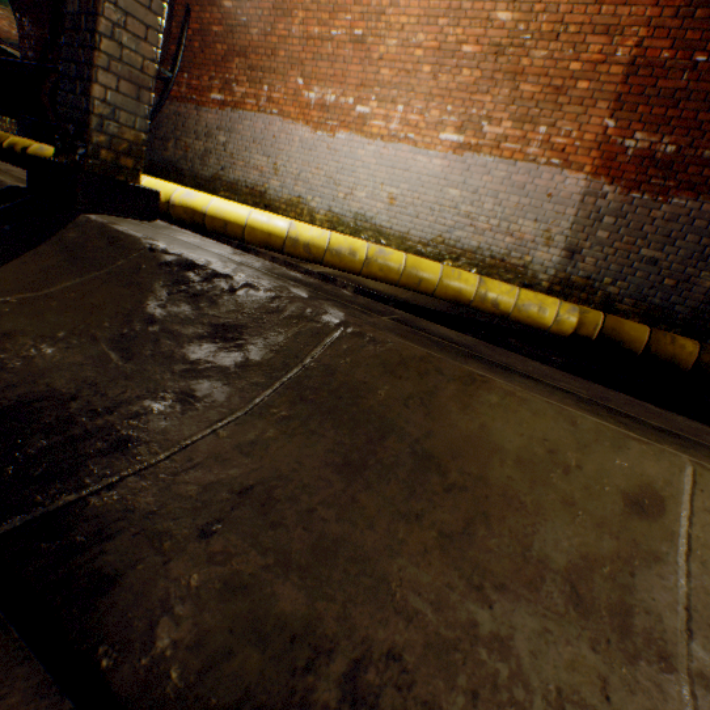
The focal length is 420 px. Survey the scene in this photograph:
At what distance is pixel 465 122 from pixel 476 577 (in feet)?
22.1

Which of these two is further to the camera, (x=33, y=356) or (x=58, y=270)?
(x=58, y=270)

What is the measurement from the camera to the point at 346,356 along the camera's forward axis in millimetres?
1644

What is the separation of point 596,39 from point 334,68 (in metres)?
3.86

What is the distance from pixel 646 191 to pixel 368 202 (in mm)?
3893

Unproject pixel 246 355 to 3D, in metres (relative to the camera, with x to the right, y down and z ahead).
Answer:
(-0.43, 0.00, 1.62)

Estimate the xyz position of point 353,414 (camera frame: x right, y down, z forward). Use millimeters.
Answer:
(-10, 203, 1422)

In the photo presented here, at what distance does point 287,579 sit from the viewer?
2.90 ft

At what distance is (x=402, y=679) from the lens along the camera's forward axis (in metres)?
0.76

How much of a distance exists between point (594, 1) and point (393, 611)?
6.82 m

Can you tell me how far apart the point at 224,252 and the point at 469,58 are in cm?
540

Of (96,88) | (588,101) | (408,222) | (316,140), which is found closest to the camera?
(96,88)

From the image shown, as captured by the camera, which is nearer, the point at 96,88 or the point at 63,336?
the point at 63,336

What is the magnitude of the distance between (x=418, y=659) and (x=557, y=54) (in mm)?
6913

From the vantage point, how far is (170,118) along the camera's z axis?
8951 mm

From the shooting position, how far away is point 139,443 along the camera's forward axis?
1148 mm

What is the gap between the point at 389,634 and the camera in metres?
0.84

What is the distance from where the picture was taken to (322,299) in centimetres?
216

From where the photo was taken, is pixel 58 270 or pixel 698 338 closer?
pixel 58 270

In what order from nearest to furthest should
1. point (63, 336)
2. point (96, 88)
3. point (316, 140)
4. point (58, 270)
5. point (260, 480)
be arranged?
point (260, 480) → point (63, 336) → point (58, 270) → point (96, 88) → point (316, 140)

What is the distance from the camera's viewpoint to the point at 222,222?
478 cm

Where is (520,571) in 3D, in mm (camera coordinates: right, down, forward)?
(402, 531, 1046)

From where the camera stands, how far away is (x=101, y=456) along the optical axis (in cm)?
106
